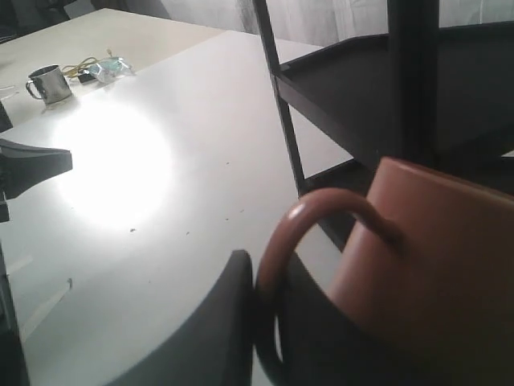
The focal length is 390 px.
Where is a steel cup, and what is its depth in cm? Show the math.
Location: (47, 82)
Endpoints: (38, 69), (55, 102)
Span in the image = √((55 − 38)² + (102 − 69)²) = 37 px
Real span ≈ 11.3 cm
Distance = focal length × real span ÷ span in the image = 390 × 11.3 ÷ 37 = 119.1 cm
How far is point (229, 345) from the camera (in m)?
0.07
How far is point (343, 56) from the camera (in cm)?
42.2
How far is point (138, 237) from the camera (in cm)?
55.0
